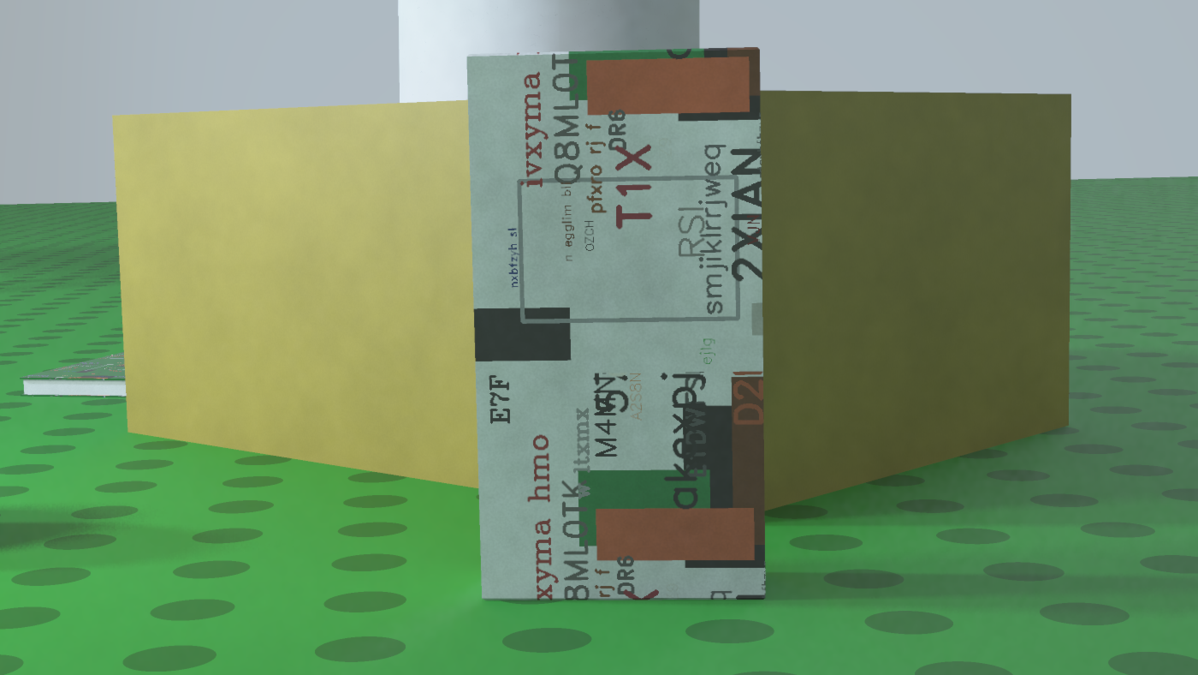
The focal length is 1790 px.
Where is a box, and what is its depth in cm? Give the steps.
Pixel: (619, 323)
Edges: (613, 50), (623, 598)
Size in pixels = sqrt((623 - 613)^2 + (598 - 50)^2) = 548 px
Physical size: about 17.9 cm
Distance = focal length * physical size / size in pixels = 1790 * 17.9 / 548 = 58.5 cm
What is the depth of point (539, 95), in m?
0.58
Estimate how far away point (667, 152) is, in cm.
57.6
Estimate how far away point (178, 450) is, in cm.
90.5
